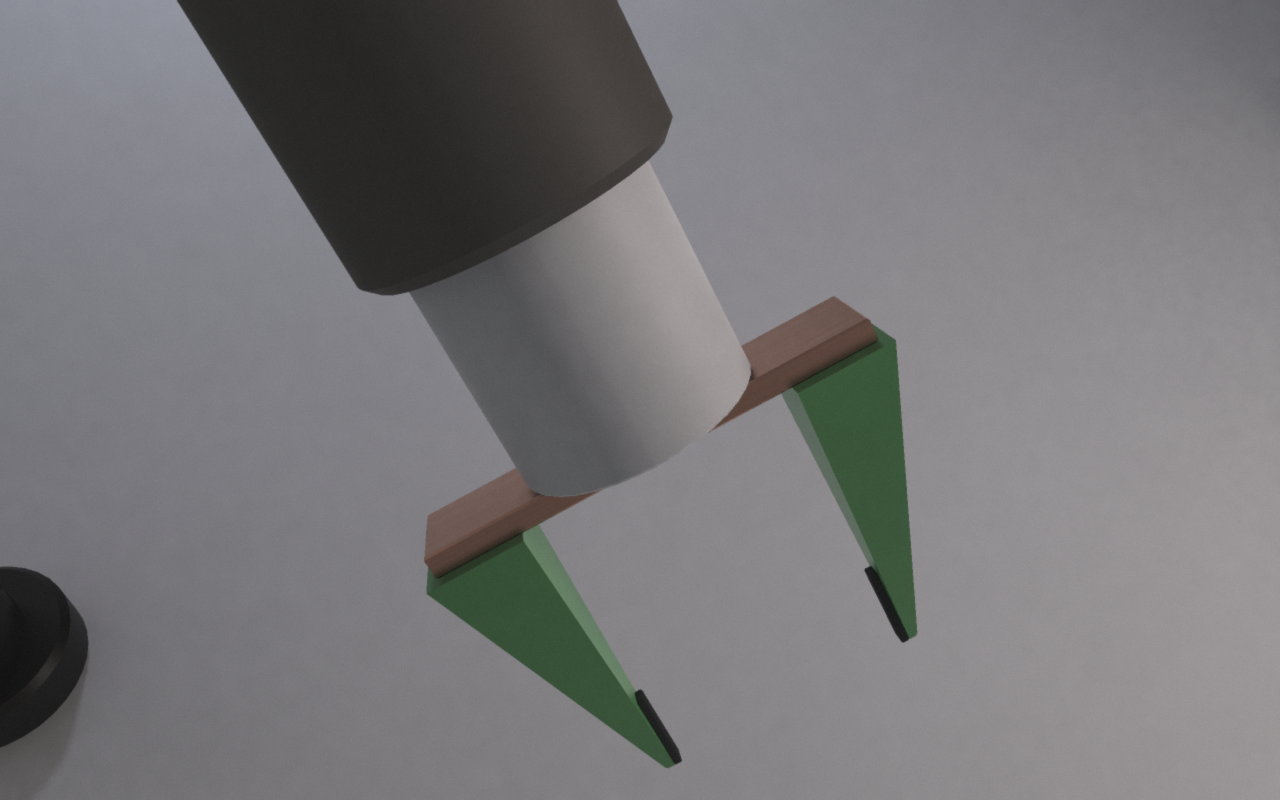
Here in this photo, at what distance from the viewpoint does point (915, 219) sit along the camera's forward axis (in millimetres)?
899

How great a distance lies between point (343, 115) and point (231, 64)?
0.026 m

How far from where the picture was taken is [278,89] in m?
0.187

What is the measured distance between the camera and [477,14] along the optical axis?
18.0 cm

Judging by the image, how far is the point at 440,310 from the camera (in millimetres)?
213

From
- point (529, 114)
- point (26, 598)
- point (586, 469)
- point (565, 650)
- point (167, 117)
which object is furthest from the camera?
point (167, 117)

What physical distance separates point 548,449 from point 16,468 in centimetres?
64.9

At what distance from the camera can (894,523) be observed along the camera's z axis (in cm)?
25.3

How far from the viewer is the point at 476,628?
24.0 centimetres

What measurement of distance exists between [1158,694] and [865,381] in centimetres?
50.3

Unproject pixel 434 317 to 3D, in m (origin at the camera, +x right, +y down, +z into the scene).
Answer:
(-0.041, -0.017, 0.216)

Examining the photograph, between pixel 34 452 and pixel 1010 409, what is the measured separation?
67.8cm

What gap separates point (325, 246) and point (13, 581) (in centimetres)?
35.1

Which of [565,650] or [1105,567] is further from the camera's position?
[1105,567]

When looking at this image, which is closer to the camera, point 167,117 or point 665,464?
point 665,464

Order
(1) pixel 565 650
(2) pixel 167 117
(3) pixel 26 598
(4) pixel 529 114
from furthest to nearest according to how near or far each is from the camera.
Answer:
(2) pixel 167 117
(3) pixel 26 598
(1) pixel 565 650
(4) pixel 529 114

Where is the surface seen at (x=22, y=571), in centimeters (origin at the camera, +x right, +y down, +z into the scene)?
(-36.4, 10.1, 63.8)

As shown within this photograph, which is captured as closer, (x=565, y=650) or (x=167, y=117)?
(x=565, y=650)

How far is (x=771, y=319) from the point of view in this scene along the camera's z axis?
82.3cm

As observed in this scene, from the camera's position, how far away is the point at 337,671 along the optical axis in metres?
0.636

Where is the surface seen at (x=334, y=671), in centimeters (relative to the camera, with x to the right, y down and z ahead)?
(-18.0, 16.0, 63.6)

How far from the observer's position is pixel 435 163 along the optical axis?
18.5 centimetres
